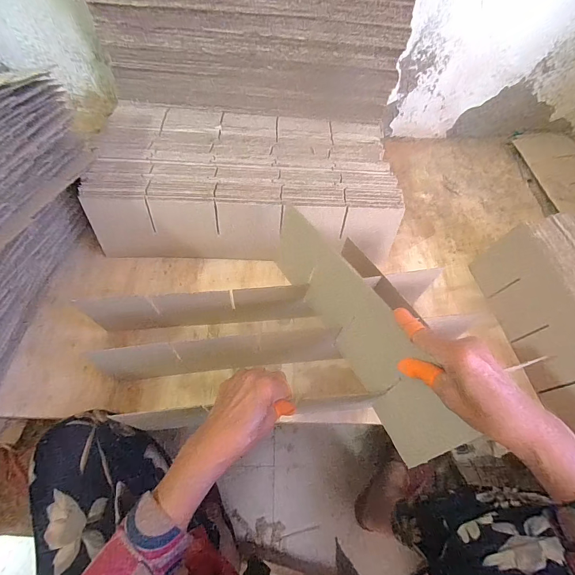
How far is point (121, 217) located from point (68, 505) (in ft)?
1.371

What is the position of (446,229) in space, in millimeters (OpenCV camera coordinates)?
(352, -130, 719)

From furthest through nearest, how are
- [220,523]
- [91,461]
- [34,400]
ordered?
[220,523] > [34,400] > [91,461]

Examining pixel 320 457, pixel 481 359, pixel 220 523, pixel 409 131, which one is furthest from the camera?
pixel 409 131

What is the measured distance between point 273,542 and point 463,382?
2.103 feet

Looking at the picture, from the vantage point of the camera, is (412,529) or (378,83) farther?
(378,83)

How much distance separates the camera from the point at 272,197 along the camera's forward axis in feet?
1.852

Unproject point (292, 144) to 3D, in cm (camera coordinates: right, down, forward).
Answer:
(1.0, -28.4, 64.4)

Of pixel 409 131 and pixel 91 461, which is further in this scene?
pixel 409 131

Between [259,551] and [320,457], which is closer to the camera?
[259,551]

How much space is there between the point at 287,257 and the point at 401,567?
0.671m

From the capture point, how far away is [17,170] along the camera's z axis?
0.466 m

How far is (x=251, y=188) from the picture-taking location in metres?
0.574

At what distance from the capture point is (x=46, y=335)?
541mm

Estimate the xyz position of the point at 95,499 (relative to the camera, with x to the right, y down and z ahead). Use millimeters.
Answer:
(-221, 244, 373)

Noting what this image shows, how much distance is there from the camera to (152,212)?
564 millimetres

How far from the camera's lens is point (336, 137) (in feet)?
2.215

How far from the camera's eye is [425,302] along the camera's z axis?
2.015 feet

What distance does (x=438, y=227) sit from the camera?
722 mm

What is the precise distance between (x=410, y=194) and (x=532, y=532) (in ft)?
2.097

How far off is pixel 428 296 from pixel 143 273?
0.546 metres

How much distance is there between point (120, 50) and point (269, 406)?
677mm

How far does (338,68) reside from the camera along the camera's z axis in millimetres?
615
